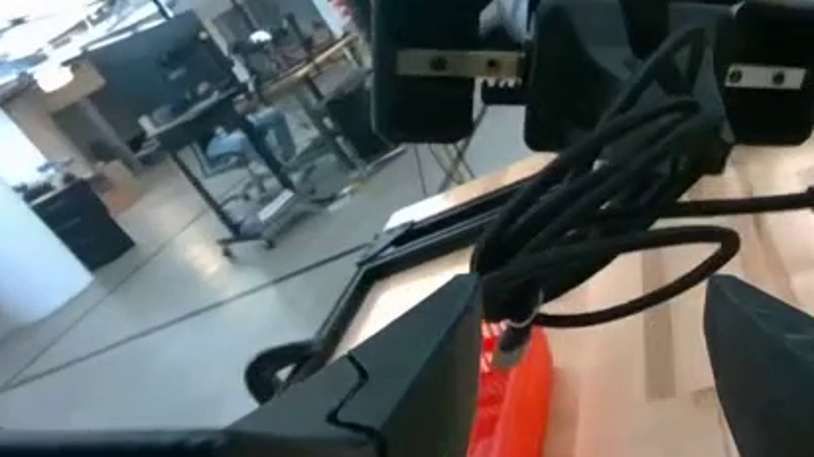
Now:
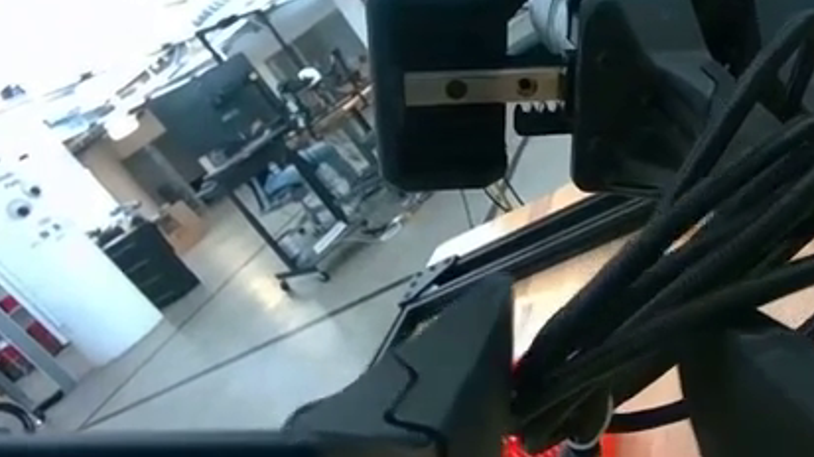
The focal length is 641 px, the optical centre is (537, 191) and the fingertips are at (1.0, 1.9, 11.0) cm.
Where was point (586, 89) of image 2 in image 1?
[538, 71]
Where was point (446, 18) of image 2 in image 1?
[434, 9]
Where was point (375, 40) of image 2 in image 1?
[377, 23]
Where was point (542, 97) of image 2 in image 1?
[504, 75]
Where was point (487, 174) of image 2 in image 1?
[456, 130]
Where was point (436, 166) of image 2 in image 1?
[417, 122]
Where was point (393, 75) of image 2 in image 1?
[389, 51]
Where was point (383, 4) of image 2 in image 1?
out of view
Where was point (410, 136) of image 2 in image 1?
[399, 98]
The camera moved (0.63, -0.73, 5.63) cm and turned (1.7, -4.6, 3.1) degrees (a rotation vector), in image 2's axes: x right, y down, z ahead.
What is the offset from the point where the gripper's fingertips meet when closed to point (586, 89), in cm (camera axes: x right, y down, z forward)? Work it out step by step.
In image 1: (538, 71)
Lens distortion: small
Without the rotation = (538, 71) rotated by (-1.7, 4.6, -3.1) degrees = (583, 89)
Disparity in x = 583 - 586 = -3 px, too small to triangulate
Depth by eye ≈ 17.4 cm
Right of the camera = (x - centre x) * depth / focal length = (586 - 537) * 17.4 / 641 = 1.3 cm
Down from the camera = (y - centre y) * depth / focal length = (89 - 191) * 17.4 / 641 = -2.8 cm
Offset = (right, down, depth) - fingertips = (1.3, -2.8, 17.4) - (1.0, 1.9, 11.0) = (0.3, -4.7, 6.4) cm
Would the fingertips close on that exact spot? no
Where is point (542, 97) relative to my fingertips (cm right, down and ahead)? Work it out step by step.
In image 1: (504, 75)
Lens distortion: small
Without the rotation = (504, 75) rotated by (-1.7, 4.6, -3.1) degrees = (550, 95)
Disparity in x = 550 - 542 = 8 px, too small to triangulate
Depth by eye ≈ 18.7 cm
Right of the camera = (x - centre x) * depth / focal length = (542 - 537) * 18.7 / 641 = 0.1 cm
Down from the camera = (y - centre y) * depth / focal length = (97 - 191) * 18.7 / 641 = -2.7 cm
Offset = (right, down, depth) - fingertips = (0.1, -2.7, 18.7) - (1.0, 1.9, 11.0) = (-0.9, -4.6, 7.7) cm
Would the fingertips close on that exact spot? no
